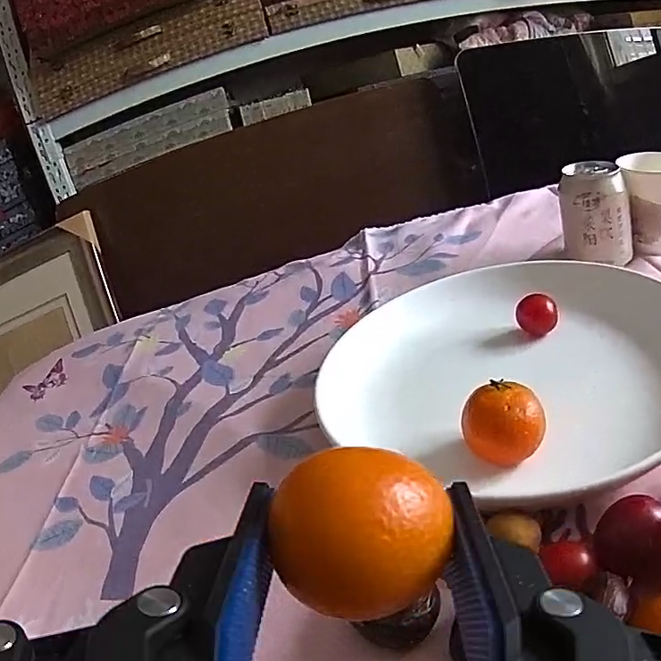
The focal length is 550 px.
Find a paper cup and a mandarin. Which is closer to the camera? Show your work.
Paper cup: at (656, 177), depth: about 40.2 cm
Mandarin: at (357, 523), depth: about 9.5 cm
Depths: 9.5 < 40.2
Answer: mandarin
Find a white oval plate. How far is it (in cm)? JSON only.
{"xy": [625, 378], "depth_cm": 31.9}
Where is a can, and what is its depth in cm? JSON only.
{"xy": [590, 188], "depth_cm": 41.5}
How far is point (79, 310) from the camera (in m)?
1.096
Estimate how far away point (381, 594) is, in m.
0.094
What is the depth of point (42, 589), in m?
0.283
